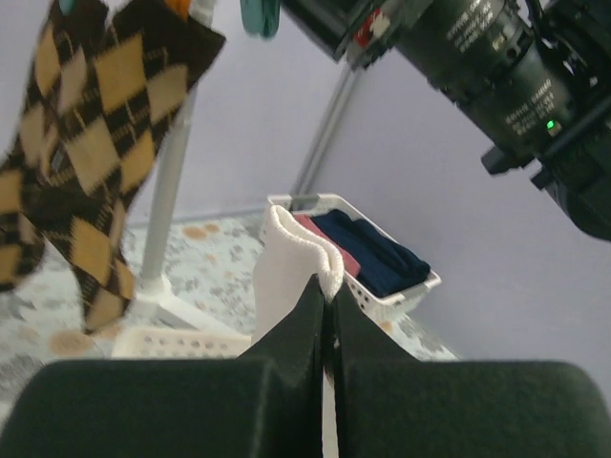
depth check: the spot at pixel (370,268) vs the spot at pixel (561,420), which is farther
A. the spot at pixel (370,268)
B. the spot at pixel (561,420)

A.

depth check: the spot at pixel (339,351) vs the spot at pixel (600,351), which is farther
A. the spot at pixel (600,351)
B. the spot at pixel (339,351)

A.

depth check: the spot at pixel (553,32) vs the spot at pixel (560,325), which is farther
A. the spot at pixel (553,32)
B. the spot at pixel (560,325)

B.

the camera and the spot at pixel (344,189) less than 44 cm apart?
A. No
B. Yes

A.

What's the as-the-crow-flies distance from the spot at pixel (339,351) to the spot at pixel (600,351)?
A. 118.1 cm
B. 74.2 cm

B.

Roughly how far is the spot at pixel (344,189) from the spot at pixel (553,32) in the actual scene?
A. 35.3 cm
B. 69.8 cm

B.

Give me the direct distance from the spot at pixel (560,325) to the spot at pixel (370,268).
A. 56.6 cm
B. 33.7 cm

B.

